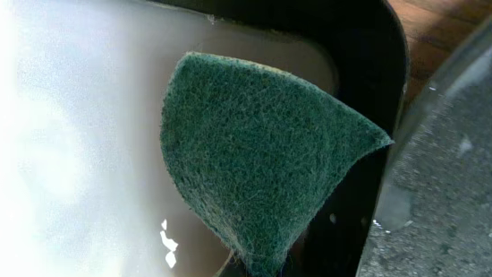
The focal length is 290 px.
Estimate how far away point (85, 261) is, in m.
0.123
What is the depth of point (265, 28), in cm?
11.0
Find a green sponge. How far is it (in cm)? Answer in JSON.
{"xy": [265, 142], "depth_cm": 7.7}
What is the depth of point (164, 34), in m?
0.110
